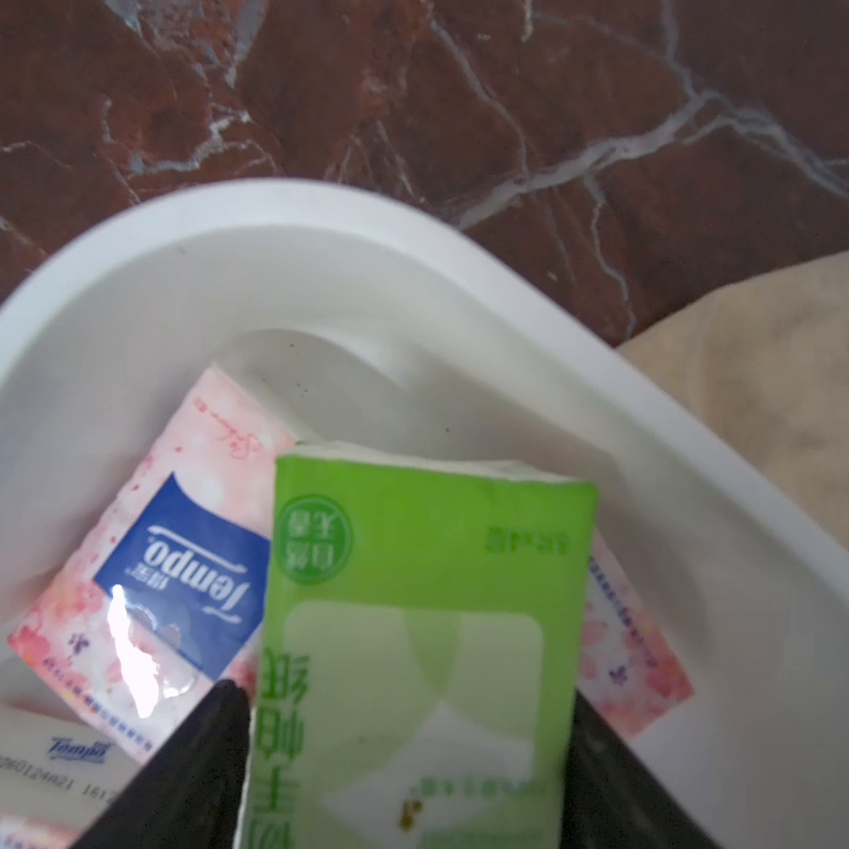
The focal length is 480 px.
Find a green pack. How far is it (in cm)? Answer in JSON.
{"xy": [427, 561], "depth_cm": 7.1}
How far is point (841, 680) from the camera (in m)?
0.079
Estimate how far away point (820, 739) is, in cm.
8.5
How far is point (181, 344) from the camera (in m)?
0.093
